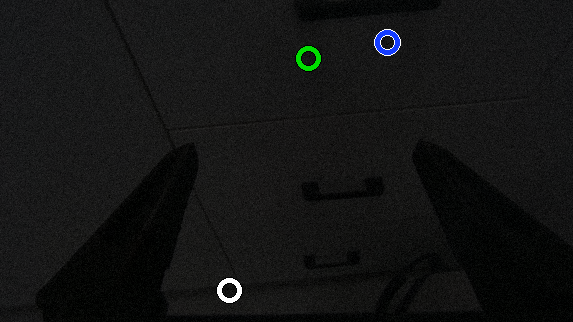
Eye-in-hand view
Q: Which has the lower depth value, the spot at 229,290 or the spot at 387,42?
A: That would be the spot at 387,42.
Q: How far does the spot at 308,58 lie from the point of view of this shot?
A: Close to 257 mm.
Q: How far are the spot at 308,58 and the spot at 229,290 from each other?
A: Straight line: 617 mm.
